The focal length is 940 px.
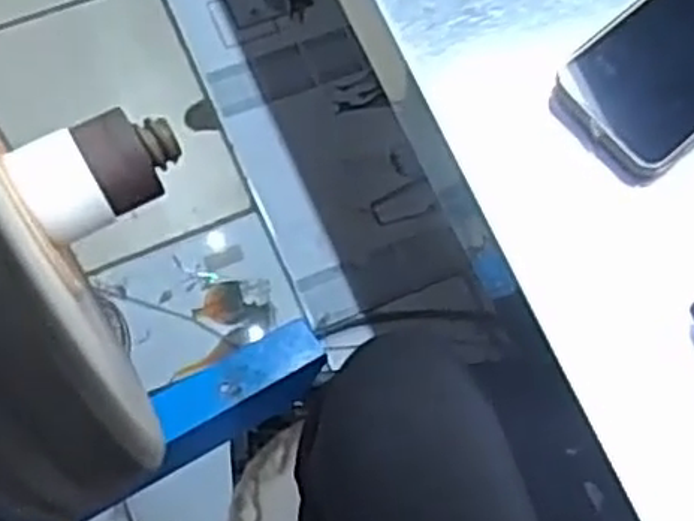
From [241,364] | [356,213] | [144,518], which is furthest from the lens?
[356,213]

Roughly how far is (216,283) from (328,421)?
0.753m

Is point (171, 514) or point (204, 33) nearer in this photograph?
point (171, 514)

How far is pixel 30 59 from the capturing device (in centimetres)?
141.1

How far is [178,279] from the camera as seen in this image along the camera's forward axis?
1281mm

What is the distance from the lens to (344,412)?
0.528 metres

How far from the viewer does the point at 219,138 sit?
4.452 ft

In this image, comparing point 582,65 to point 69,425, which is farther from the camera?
point 582,65

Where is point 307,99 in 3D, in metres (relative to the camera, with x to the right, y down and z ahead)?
(-0.054, -0.225, 1.359)

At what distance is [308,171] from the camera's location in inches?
52.93

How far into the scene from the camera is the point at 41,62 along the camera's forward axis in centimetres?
140.4

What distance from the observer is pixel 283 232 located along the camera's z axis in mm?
1310

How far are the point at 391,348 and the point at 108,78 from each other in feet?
3.201

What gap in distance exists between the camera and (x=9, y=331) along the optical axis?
324 millimetres

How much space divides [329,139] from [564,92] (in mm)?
836

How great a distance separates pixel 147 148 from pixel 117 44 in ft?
3.355

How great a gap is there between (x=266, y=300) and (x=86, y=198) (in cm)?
82.7

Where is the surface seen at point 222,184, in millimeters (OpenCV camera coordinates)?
(-172, -103, 1337)

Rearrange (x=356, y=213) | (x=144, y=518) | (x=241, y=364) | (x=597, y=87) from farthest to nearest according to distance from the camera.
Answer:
(x=356, y=213) > (x=144, y=518) > (x=241, y=364) > (x=597, y=87)

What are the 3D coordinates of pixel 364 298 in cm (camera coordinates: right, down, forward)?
(2.4, 5.2, 127.4)

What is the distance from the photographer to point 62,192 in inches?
16.63

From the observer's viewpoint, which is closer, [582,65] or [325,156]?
[582,65]

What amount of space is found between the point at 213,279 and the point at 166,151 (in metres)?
0.839
